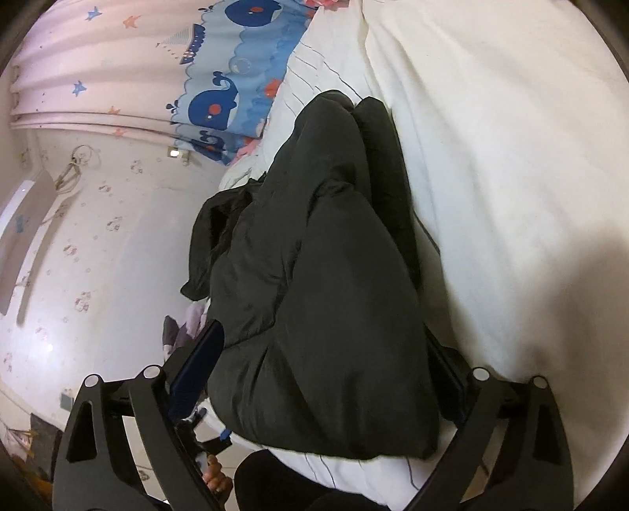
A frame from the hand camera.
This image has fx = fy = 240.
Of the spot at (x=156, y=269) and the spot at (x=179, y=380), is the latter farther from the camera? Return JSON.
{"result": false}
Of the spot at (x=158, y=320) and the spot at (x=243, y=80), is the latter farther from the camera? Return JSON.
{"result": false}
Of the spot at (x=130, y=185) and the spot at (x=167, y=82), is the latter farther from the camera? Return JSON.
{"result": false}
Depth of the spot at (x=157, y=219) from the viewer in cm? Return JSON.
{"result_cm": 125.5}
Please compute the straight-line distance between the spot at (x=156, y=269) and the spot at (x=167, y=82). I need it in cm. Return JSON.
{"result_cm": 97.5}
